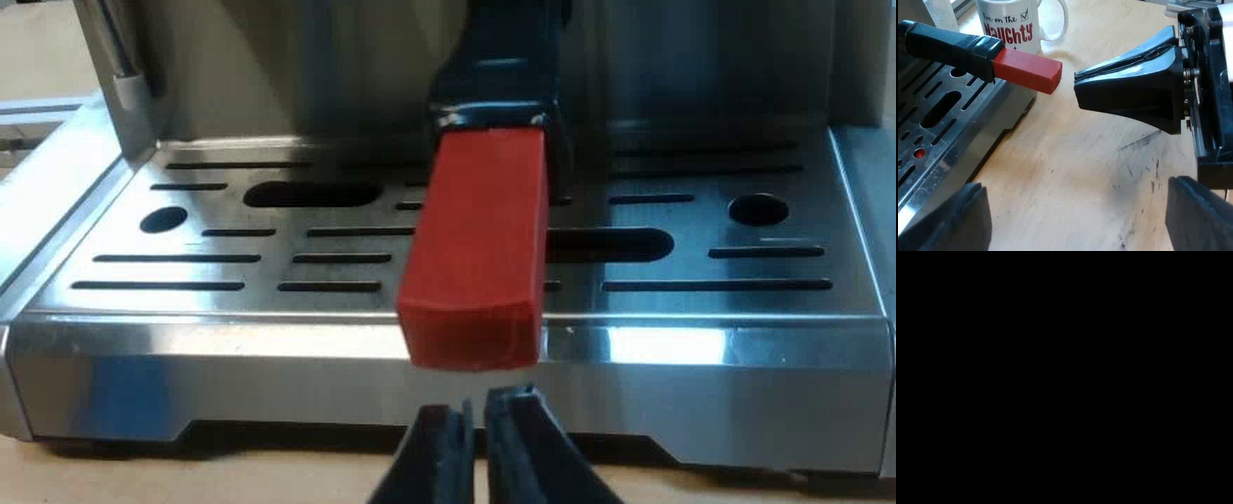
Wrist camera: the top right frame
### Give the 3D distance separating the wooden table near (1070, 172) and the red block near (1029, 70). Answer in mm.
Roughly 156 mm.

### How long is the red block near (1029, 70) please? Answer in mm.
Roughly 48 mm.

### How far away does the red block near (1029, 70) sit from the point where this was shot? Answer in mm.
Roughly 219 mm.

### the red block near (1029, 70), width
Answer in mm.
Roughly 23 mm.

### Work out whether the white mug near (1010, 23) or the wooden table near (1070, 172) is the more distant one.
The white mug.

